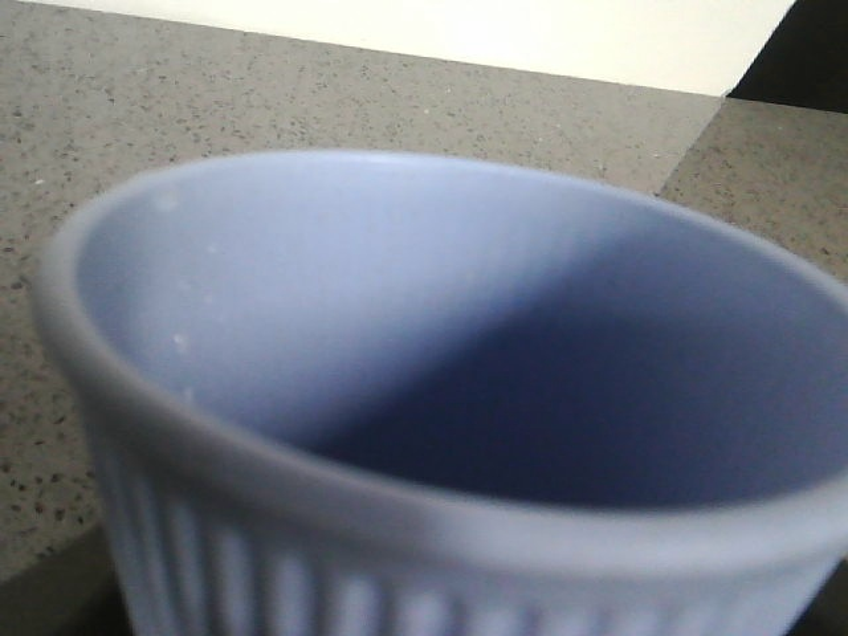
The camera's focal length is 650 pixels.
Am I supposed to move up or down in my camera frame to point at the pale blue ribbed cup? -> up
